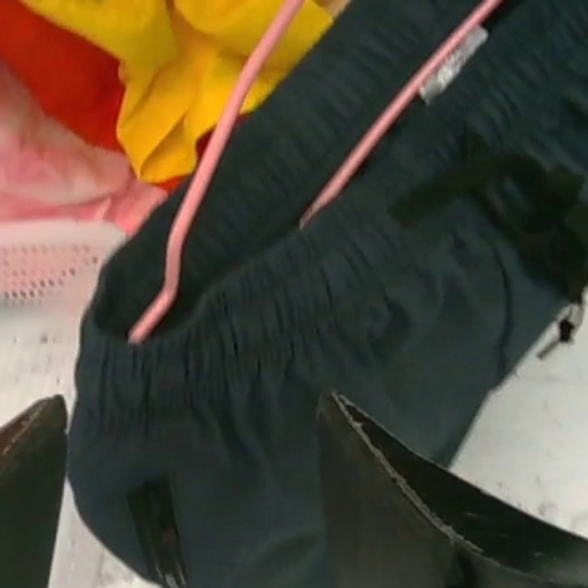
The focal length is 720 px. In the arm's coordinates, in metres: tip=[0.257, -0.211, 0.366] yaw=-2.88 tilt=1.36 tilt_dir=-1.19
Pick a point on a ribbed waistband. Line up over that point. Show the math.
Ribbed waistband: pixel (294, 294)
Going straight down, the gripper lands at: (468, 578)
Offset right in the picture ≈ -0.003 m
Offset up in the picture ≈ 0.065 m
Picture right, in the arm's axes = (cos(yaw), sin(yaw)) = (cos(-2.88), sin(-2.88)) = (-0.966, -0.259)
Picture up, in the arm's axes = (-sin(yaw), cos(yaw)) = (0.259, -0.966)
Move = offset right × picture right + offset up × picture up = -0.003 × (-0.966, -0.259) + 0.065 × (0.259, -0.966) = (0.020, -0.062) m
New position = tip + move = (0.257, -0.211) + (0.020, -0.062) = (0.277, -0.273) m
Distance to move = √(0.020² + (-0.062)²) = 0.065 m
Lined up before the move (within 0.02 m)? 0.065 ≥ 0.02, so no
